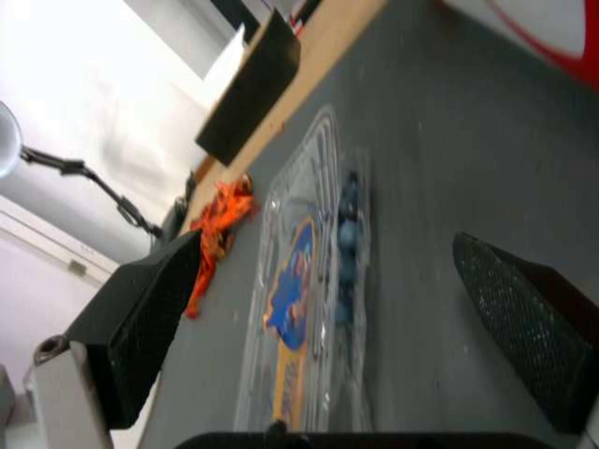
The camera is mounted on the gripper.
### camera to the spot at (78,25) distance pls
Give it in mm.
656 millimetres.

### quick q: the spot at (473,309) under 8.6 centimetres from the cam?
No.

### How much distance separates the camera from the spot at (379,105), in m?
0.285 metres.

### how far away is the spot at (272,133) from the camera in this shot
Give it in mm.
504 millimetres.

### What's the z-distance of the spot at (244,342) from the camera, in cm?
30.2 centimetres.

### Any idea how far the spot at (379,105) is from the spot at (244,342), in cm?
21.7 centimetres.

